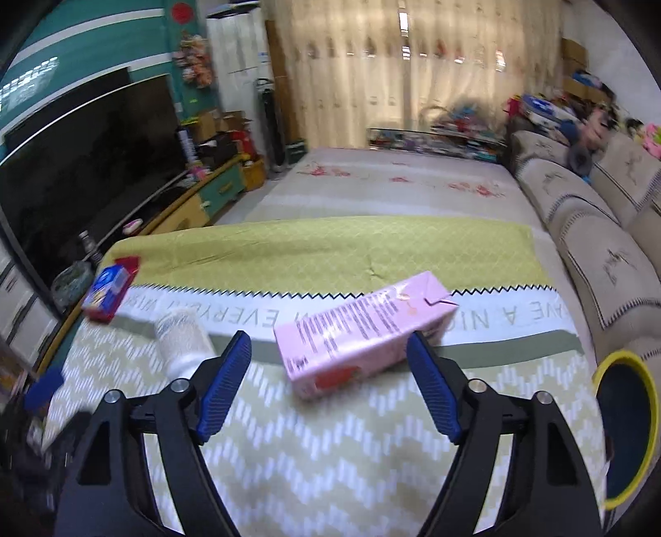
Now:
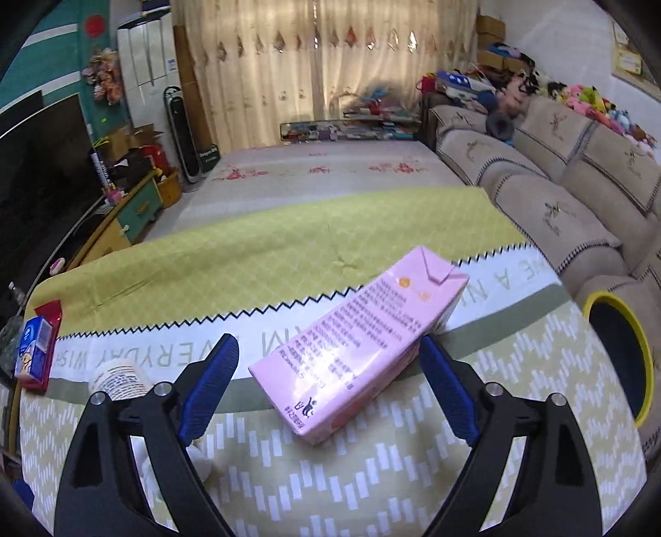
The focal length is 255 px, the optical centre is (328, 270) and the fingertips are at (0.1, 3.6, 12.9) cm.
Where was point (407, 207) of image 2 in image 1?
[440, 235]
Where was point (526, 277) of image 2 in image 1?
[534, 317]
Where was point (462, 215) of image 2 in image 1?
[490, 250]
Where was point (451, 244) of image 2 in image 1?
[469, 274]
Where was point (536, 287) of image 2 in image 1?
[541, 329]
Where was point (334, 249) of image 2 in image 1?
[369, 259]
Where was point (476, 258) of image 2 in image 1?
[489, 291]
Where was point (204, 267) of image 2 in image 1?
[266, 254]
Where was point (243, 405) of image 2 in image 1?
[266, 358]
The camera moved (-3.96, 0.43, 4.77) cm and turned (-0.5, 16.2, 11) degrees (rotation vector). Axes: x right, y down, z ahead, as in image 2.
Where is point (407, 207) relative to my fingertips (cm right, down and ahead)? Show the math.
Same point in image 1: (440, 235)
Lens distortion: too large to triangulate
Estimated depth: about 23.9 cm
Right of the camera: about 7.9 cm
Down from the camera: about -6.2 cm
Offset = (right, down, depth) - fingertips = (7.9, -6.2, 23.9) - (0.1, 3.6, 12.9) = (7.8, -9.8, 11.0) cm
Would the fingertips close on that exact spot? no
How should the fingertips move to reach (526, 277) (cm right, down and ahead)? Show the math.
Same point in image 1: (534, 317)
Lens distortion: large, but it mostly cancels out here
Without the rotation = (534, 317) rotated by (0.5, -16.2, -11) degrees = (439, 280)
Disparity in x = 439 - 526 = -87 px
Pixels from centre = 439 - 328 = 111 px
Depth = (focal length * move right - pixels from centre * move ahead) / disparity = (255 * (-3.96) - 111 * 4.77) / (-87) = (-1009.8 - 529.47) / (-87) = -1539.27 / (-87) = 17.7 cm
Right of the camera: about 17.8 cm
Down from the camera: about 0.6 cm
Offset = (right, down, depth) - fingertips = (17.8, 0.6, 17.7) - (0.1, 3.6, 12.9) = (17.7, -3.0, 4.8) cm
Would the fingertips close on that exact spot? no
